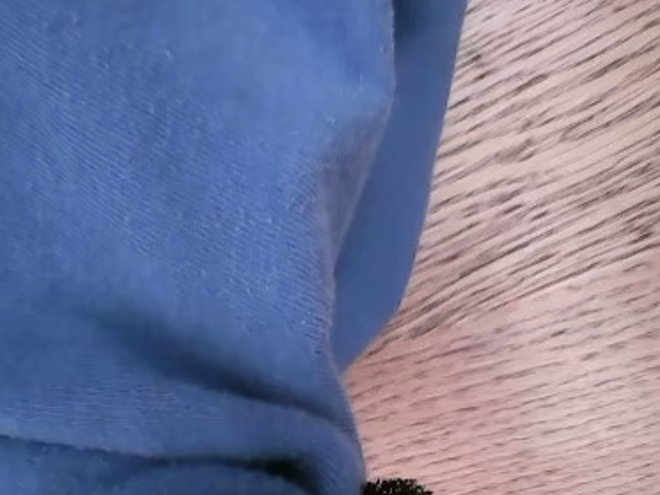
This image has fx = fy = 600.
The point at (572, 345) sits 132 millimetres from the camera.
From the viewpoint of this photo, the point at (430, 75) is 118 millimetres away.
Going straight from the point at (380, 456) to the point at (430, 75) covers 81 millimetres.
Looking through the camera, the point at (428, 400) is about 133 millimetres away.
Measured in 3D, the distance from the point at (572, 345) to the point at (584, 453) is 25 millimetres.
